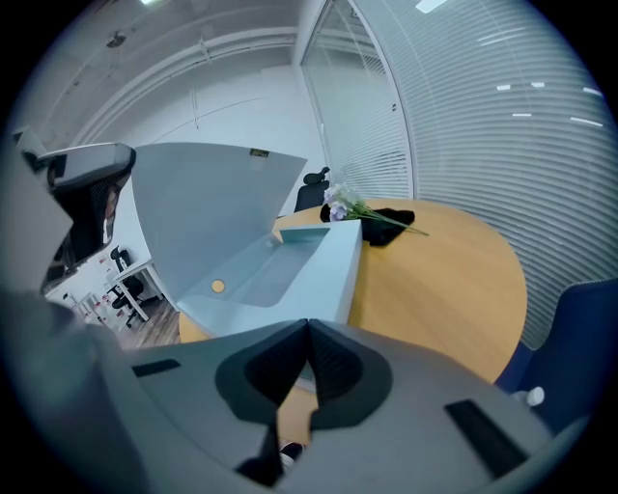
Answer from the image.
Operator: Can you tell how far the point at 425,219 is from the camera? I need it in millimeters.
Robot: 386
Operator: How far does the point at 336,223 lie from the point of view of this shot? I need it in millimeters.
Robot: 338
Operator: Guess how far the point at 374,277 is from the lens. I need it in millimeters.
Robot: 228
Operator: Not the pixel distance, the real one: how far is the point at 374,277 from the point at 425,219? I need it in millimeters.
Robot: 331
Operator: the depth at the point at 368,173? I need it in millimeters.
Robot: 944
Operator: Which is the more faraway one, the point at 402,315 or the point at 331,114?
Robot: point at 331,114
